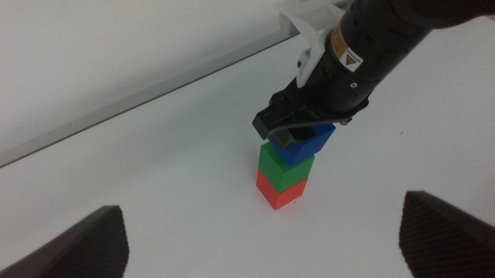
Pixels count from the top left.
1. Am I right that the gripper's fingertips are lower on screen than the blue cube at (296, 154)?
Yes.
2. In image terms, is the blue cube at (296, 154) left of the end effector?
no
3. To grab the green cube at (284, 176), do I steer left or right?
Right!
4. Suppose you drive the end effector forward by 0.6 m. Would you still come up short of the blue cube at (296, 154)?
no
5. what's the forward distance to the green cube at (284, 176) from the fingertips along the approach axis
0.279 m.
